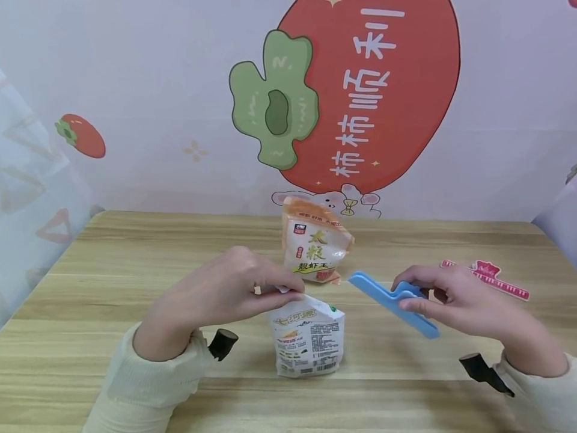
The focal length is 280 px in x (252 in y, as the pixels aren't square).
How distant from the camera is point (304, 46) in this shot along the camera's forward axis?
0.368 m

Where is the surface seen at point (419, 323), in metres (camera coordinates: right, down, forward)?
(0.163, 0.147, 0.343)

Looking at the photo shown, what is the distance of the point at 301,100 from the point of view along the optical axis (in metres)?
0.428

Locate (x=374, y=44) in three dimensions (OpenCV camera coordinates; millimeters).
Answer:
(115, -254, 369)

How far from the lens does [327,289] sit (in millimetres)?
501

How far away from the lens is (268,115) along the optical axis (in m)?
0.445

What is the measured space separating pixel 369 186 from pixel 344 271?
0.640ft

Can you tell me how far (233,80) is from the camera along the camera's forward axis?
1.329 ft

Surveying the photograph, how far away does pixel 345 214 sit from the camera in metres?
0.630

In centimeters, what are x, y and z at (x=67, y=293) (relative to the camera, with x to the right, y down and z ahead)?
(-37.7, 14.6, 49.3)

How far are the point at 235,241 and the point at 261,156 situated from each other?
0.666 ft

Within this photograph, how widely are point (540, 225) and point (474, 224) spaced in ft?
0.576

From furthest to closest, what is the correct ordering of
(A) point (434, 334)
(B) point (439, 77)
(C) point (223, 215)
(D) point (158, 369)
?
(C) point (223, 215) → (B) point (439, 77) → (A) point (434, 334) → (D) point (158, 369)

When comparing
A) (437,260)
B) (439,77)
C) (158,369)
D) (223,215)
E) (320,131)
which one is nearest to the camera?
(158,369)

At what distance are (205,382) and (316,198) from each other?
40.3 cm

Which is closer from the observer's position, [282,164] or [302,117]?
[302,117]

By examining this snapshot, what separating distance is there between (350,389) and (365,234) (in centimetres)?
32.9

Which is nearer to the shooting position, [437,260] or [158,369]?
[158,369]

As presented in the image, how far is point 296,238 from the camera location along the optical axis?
17.93 inches

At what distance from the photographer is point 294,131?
46.9cm

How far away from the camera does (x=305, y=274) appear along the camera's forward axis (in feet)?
1.577

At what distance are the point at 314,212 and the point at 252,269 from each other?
204mm

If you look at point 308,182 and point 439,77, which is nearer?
point 439,77
